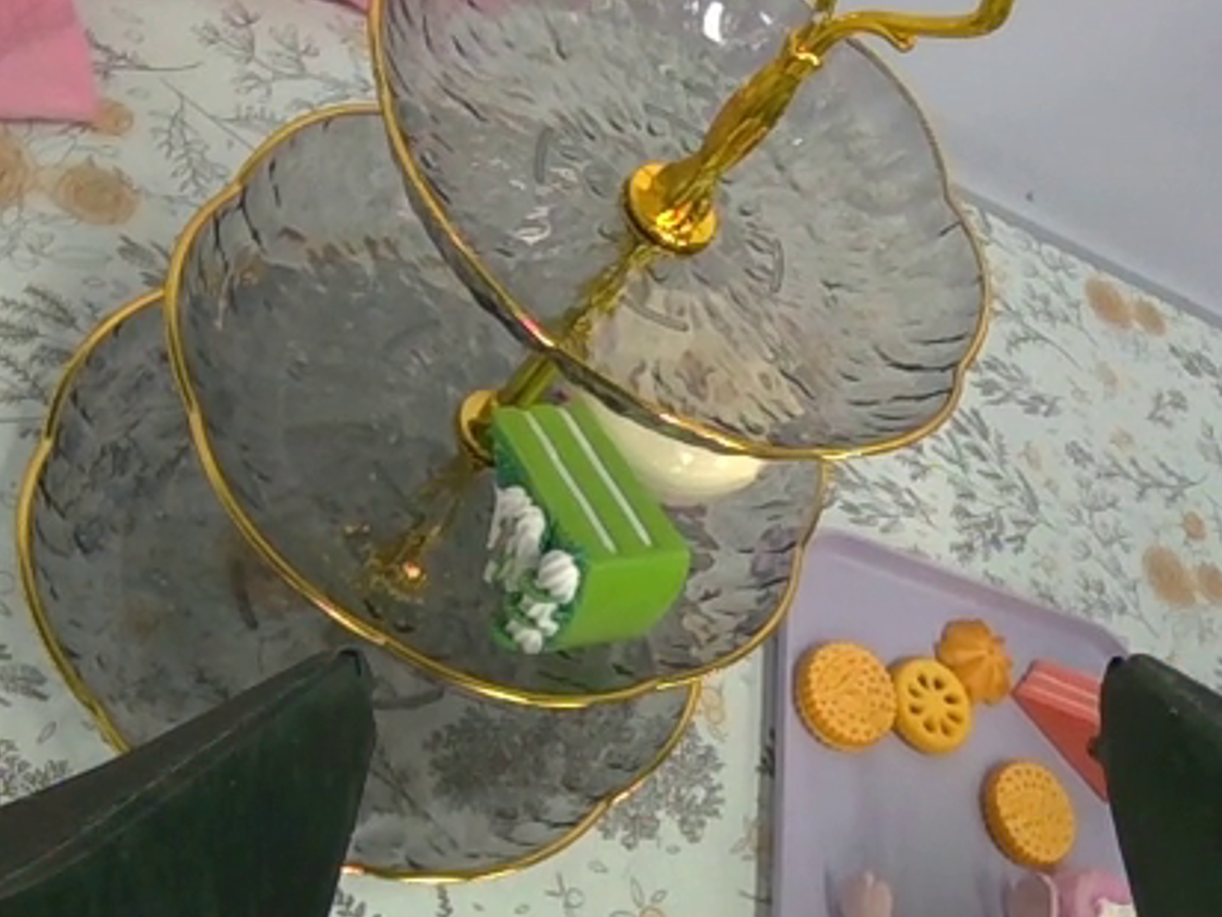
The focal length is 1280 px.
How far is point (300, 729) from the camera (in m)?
0.127
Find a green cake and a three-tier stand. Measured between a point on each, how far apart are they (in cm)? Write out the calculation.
Green cake: pixel (587, 519), depth ≈ 33.4 cm
Three-tier stand: pixel (800, 303), depth ≈ 31.3 cm
Difference in the image plane ≈ 7.6 cm
Depth difference = 33.4 - 31.3 = 2.1 cm
Total distance = √(difference in the image plane² + depth difference²) = √(7.6² + 2.1²) = 7.9 cm
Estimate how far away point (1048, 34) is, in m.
0.720
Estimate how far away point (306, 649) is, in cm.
44.0
